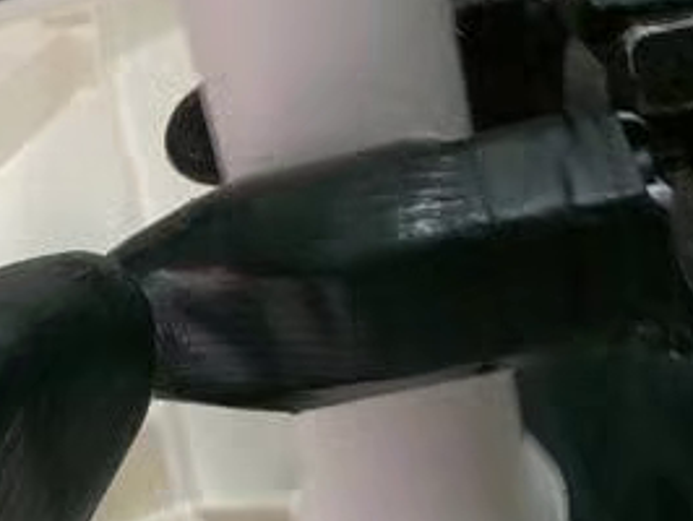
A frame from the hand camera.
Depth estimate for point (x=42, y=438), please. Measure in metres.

Roughly 0.075 metres.

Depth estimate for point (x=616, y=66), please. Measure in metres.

Roughly 0.124 metres.

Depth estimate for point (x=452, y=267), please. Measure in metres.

Roughly 0.100 metres.

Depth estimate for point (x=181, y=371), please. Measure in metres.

Roughly 0.107 metres.

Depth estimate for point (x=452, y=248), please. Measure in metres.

Roughly 0.099 metres.

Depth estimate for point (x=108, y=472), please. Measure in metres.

Roughly 0.095 metres.

